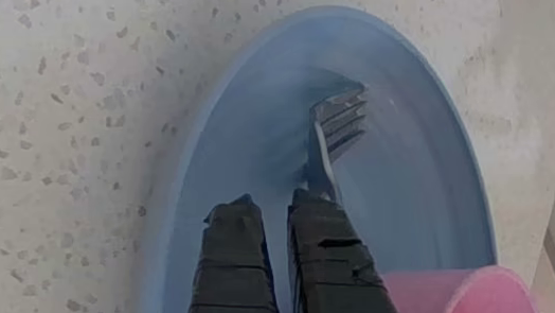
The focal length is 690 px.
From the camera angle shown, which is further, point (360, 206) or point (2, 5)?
point (360, 206)

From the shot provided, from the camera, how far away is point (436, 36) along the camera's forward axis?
336mm

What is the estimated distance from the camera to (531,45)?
1.447ft

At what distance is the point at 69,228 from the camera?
165 mm

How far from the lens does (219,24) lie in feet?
0.71

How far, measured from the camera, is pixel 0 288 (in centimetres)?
14.8

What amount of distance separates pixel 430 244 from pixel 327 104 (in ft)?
0.28

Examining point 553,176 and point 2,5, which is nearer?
point 2,5

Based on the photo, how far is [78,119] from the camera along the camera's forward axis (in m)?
0.17

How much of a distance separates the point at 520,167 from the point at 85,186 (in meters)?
0.30

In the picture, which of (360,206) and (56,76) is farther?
(360,206)

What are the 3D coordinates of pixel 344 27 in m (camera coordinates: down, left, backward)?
(-0.039, -0.020, -0.225)

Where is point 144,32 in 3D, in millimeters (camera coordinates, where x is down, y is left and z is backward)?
(-34, 38, -193)

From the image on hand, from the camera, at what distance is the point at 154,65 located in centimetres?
19.4

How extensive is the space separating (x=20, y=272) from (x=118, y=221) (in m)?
0.03

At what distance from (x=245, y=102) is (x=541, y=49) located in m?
0.31

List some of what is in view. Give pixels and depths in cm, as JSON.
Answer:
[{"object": "silver metal fork", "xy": [333, 131], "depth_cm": 24.3}]

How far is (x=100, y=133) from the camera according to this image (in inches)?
6.95
